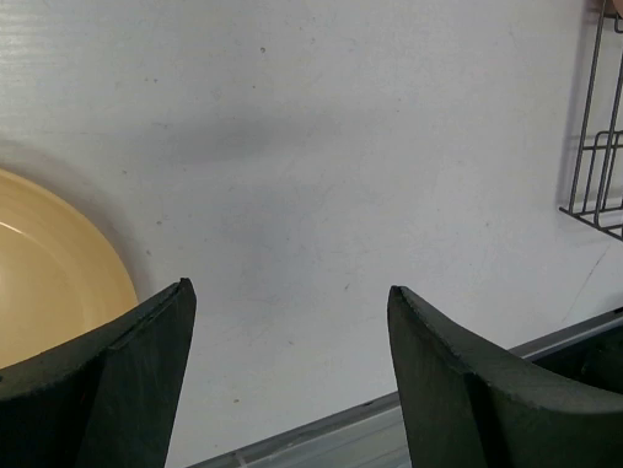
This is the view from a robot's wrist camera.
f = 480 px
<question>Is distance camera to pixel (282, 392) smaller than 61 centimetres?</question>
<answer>yes</answer>
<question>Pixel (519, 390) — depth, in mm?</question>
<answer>71 millimetres</answer>
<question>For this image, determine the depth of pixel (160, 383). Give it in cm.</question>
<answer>11.7 centimetres</answer>
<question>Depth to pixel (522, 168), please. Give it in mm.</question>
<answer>424 millimetres</answer>
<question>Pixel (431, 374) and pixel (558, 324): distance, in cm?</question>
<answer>48.3 centimetres</answer>
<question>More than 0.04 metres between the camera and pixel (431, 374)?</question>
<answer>yes</answer>
